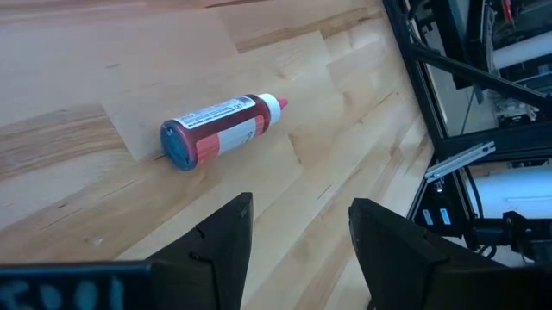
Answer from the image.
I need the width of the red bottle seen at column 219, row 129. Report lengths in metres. 0.031
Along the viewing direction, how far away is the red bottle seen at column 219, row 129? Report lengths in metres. 0.186
